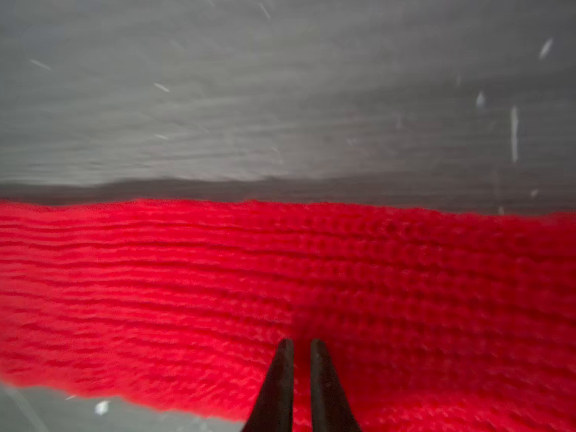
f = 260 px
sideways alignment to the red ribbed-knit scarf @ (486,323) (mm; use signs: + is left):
-56
